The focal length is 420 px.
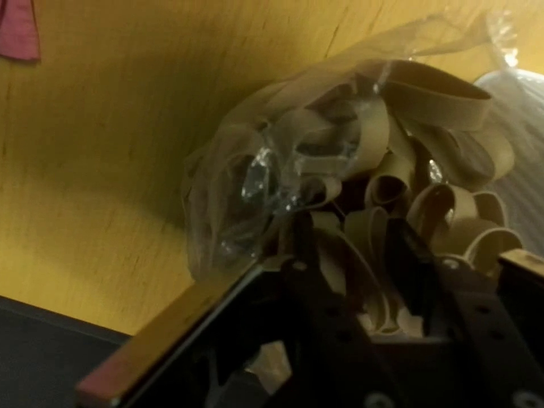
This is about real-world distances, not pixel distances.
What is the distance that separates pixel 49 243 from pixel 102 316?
9.2 centimetres

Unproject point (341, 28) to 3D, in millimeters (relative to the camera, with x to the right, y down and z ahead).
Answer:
(45, -113, 267)

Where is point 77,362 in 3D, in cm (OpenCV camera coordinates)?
(-19.8, 16.2, 43.0)

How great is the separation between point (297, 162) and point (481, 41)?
0.18m

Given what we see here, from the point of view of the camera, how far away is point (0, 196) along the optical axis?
357mm

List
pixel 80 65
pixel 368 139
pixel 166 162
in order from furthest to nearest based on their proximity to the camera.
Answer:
pixel 166 162
pixel 80 65
pixel 368 139

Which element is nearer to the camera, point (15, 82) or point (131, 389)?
point (131, 389)

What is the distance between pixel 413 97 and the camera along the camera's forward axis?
0.519ft

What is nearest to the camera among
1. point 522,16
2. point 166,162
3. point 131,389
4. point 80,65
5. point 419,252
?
point 131,389

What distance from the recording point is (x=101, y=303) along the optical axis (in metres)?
0.41

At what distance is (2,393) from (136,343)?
388mm

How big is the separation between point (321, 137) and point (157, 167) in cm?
20.5

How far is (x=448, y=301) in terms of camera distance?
3.91 inches

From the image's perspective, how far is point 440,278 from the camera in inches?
4.29

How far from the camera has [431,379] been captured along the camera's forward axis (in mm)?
83

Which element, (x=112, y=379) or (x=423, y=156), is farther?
(x=423, y=156)

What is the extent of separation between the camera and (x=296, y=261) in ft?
0.40

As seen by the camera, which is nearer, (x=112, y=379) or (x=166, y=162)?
(x=112, y=379)

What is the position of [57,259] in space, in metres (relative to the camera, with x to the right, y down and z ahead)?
(-0.196, 0.051, 0.386)

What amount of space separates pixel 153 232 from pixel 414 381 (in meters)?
0.31

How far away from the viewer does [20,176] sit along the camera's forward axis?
1.134 ft

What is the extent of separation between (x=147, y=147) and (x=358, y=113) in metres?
0.21

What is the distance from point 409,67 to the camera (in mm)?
166
